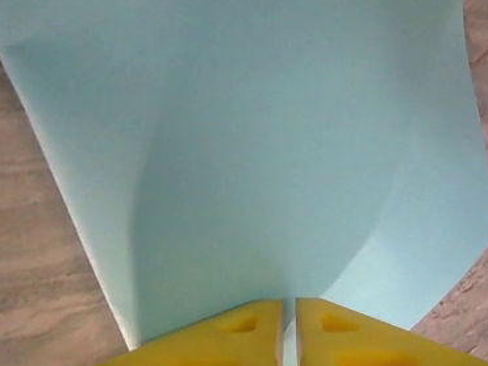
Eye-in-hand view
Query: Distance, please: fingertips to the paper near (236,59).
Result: About 4.8 cm.
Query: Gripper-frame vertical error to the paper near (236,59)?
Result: Up 4.6 cm.
